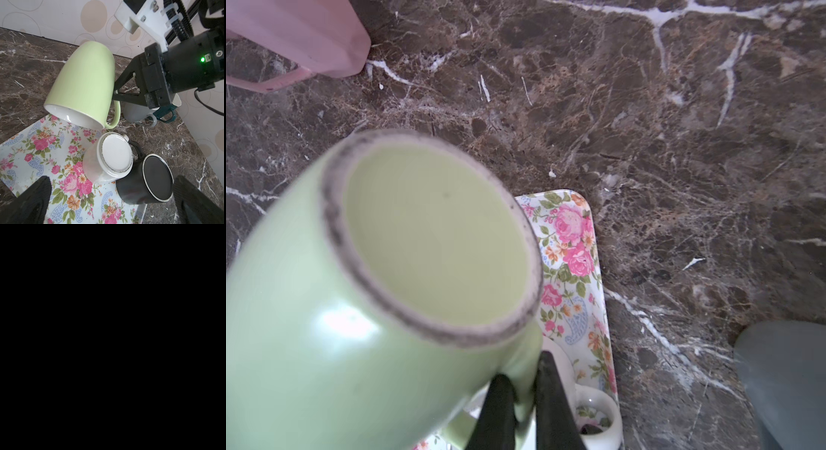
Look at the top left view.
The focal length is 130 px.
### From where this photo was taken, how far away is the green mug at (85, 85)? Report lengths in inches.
6.1in.

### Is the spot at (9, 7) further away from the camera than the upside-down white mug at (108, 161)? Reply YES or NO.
YES.

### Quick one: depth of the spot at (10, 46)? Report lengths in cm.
33.9cm.

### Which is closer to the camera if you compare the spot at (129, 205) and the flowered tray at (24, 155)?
The flowered tray at (24, 155).

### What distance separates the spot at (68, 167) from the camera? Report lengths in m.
0.260m.

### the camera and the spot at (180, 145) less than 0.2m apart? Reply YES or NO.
NO.

